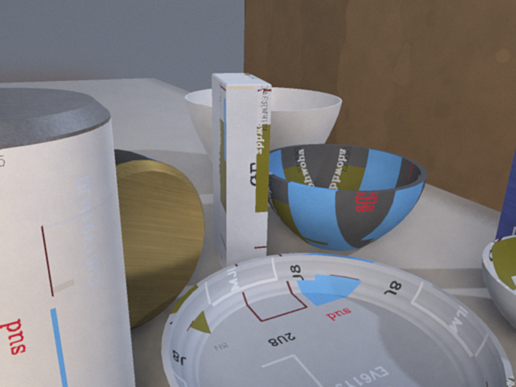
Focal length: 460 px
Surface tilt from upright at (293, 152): 5°
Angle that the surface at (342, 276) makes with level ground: 52°
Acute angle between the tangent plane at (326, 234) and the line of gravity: 37°
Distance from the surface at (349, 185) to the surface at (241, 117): 6.1 in
